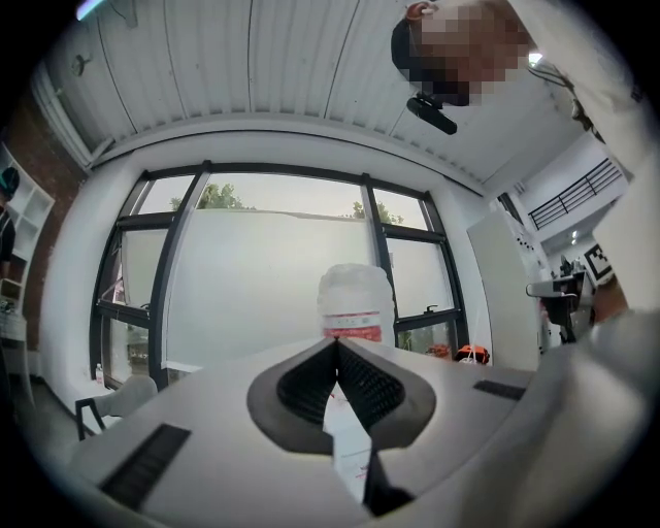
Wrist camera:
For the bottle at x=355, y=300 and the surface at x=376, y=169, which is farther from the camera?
the surface at x=376, y=169
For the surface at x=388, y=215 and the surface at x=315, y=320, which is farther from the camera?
the surface at x=388, y=215
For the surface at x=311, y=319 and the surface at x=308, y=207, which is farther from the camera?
the surface at x=308, y=207
